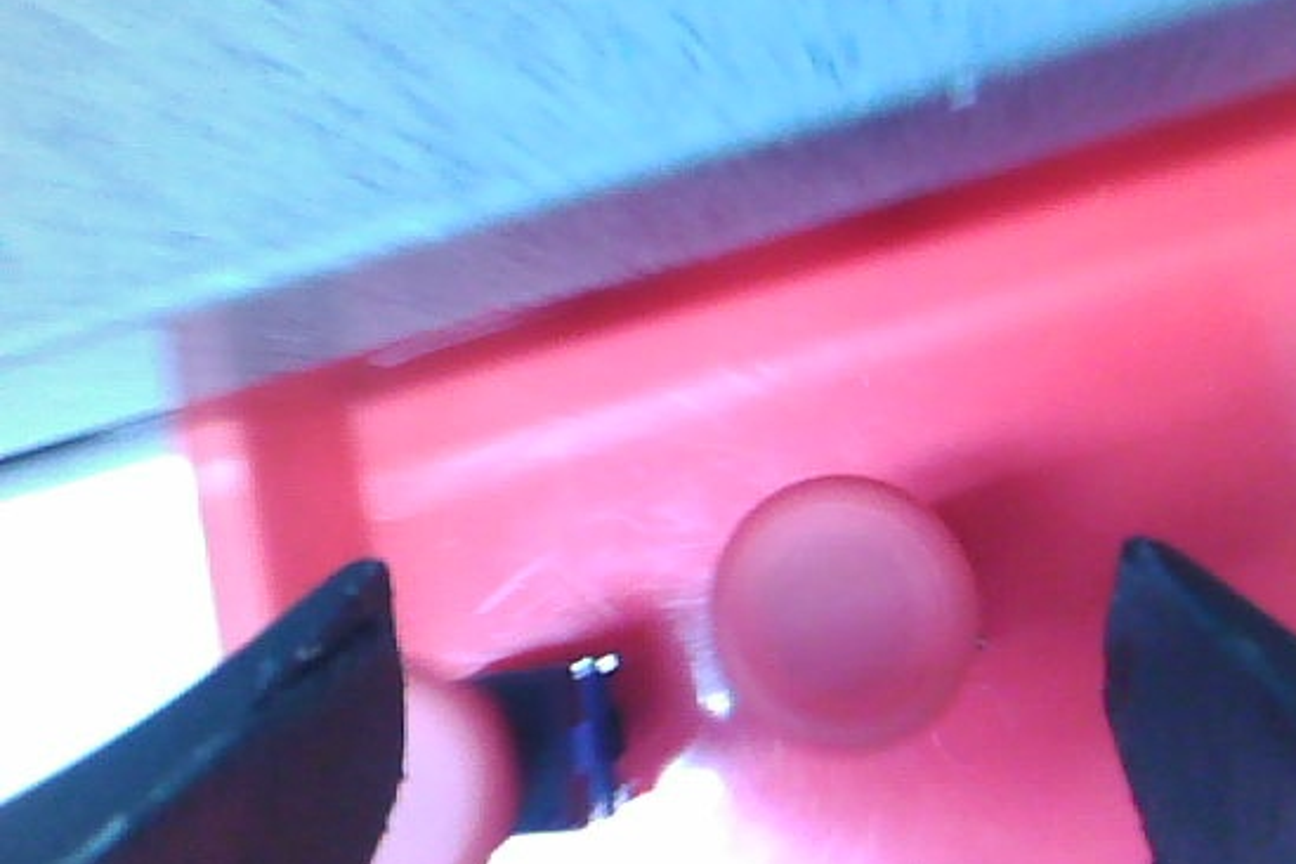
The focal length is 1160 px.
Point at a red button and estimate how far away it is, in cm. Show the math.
Position in the image: (846, 605)
Opposite edges: (709, 614), (980, 614)
Apparent size = 980 − 709 = 271 px
True size ≈ 3.8 cm
Distance from the camera = focal length × true size ÷ apparent size = 1160 × 3.8 ÷ 271 = 16.3 cm
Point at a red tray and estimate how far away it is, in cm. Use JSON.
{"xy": [1183, 350], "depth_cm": 23.9}
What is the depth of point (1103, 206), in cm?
24.7
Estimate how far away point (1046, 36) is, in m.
0.16
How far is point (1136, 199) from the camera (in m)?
0.25
